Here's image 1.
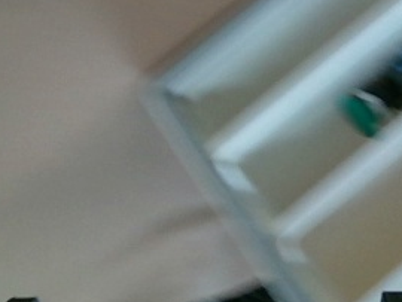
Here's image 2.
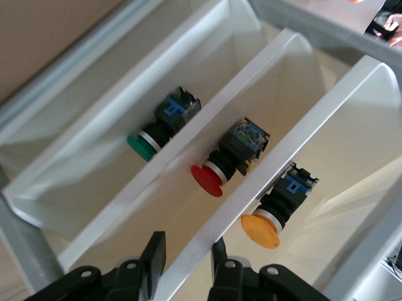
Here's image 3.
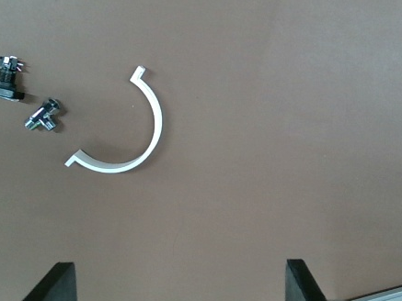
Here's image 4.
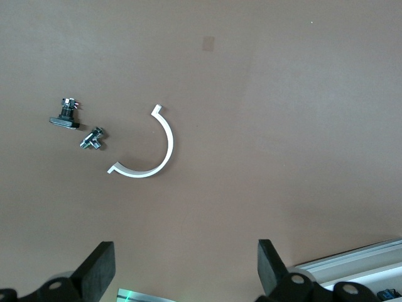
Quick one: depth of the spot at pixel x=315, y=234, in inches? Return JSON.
{"answer_in": 23.1}
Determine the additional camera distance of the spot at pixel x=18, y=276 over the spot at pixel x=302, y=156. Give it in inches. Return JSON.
{"answer_in": 3.6}
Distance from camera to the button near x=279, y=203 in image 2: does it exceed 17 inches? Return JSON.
{"answer": false}
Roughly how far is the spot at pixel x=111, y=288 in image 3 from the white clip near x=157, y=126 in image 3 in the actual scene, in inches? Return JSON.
{"answer_in": 11.9}
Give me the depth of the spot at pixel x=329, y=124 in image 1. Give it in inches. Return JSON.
{"answer_in": 16.3}
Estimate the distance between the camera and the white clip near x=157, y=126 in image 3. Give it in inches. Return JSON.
{"answer_in": 21.3}
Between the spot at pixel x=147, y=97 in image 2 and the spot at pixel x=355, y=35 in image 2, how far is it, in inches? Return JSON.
{"answer_in": 6.7}
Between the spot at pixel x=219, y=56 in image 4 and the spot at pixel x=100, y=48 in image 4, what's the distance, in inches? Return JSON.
{"answer_in": 10.0}
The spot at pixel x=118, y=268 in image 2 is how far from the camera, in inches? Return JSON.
{"answer_in": 4.5}
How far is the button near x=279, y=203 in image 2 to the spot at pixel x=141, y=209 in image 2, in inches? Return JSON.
{"answer_in": 4.9}
